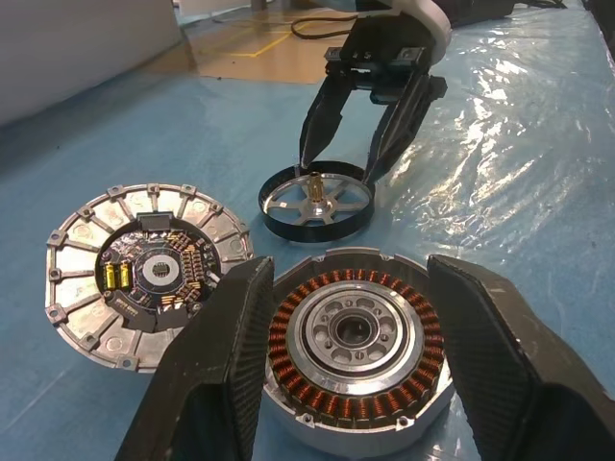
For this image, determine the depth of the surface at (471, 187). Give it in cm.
~29.7 centimeters

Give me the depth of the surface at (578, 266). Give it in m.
~0.230 meters

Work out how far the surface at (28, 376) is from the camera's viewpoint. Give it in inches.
~8.2 inches

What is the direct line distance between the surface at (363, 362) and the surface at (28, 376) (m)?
~0.190 meters

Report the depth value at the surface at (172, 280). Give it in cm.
~17.3 centimeters

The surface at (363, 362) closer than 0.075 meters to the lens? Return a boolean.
false

